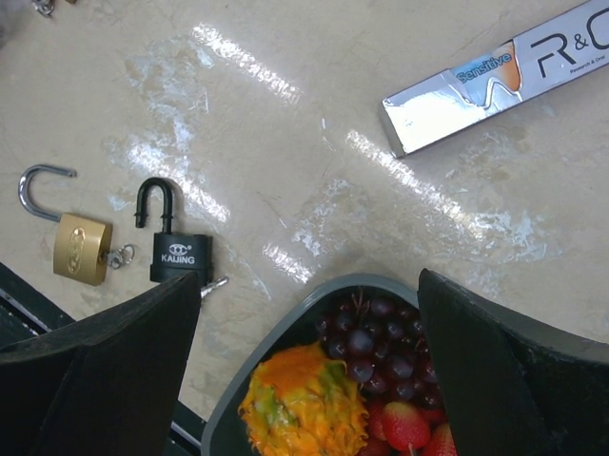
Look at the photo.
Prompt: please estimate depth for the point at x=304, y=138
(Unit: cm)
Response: 34 centimeters

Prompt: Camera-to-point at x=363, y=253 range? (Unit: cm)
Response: 35 centimeters

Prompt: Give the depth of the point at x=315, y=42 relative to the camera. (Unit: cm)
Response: 33 centimeters

